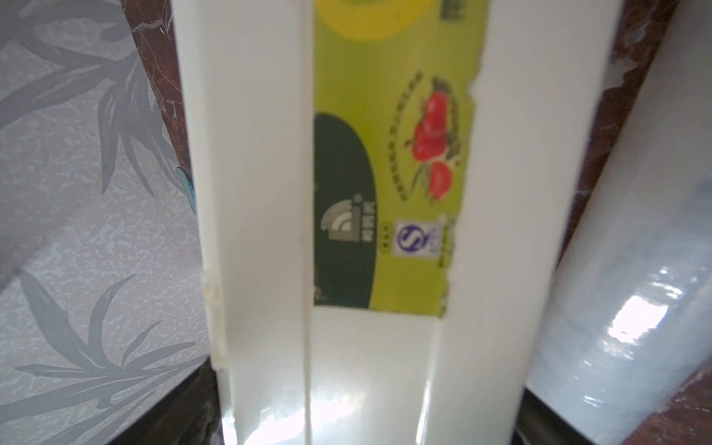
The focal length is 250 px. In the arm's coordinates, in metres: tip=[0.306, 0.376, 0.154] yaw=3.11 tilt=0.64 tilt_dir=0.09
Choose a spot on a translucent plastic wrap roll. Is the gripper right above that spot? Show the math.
Translucent plastic wrap roll: at (626, 334)
Going straight down, the gripper lands at: (445, 241)
Gap right in the picture ~ 0.088 m
Gap up in the picture ~ -0.009 m
Picture right, in the arm's axes = (cos(yaw), sin(yaw)) = (cos(3.11), sin(3.11)) = (-1.000, 0.032)
Picture up, in the arm's axes = (-sin(yaw), cos(yaw)) = (-0.032, -1.000)
Move = gap right * picture right + gap up * picture up = 0.088 * (-1.000, 0.032) + (-0.009) * (-0.032, -1.000) = (-0.088, 0.012) m
Goal = tip + move = (0.306, 0.376) + (-0.088, 0.012) = (0.218, 0.388) m
Length of the move = sqrt((-0.088)**2 + 0.012**2) = 0.089 m
Lined up (within 0.02 m)? 0.089 >= 0.02, so no
